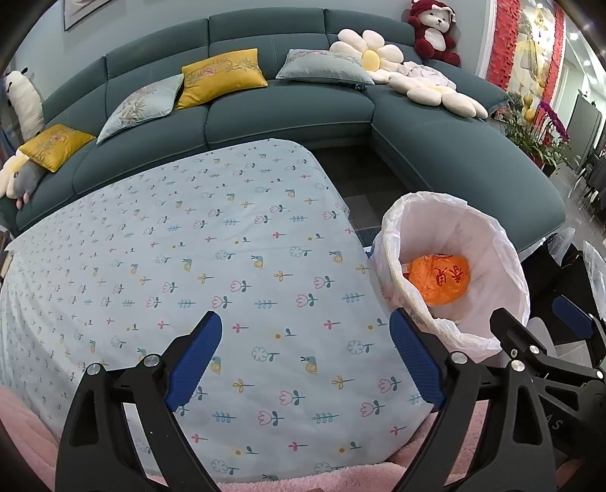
From the lens, point (496, 179) is about 49.1 centimeters away.
A straight line from point (211, 226) to point (123, 357) would be 22.5 centimeters long.
The distance from the camera to point (201, 86) is 80.0 centimeters.
The depth of point (335, 405) is 18.5 centimeters.
From the viewpoint of this photo, point (243, 434) is 16.4 centimeters away.
